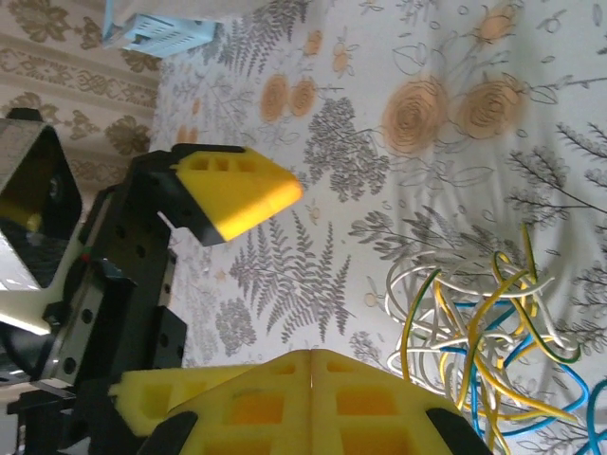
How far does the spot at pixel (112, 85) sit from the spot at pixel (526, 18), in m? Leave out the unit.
0.626
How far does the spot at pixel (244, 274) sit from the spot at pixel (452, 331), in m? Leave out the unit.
0.200
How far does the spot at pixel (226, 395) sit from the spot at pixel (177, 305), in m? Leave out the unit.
0.410
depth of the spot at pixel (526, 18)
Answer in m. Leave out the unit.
0.155
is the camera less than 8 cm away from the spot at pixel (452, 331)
No.
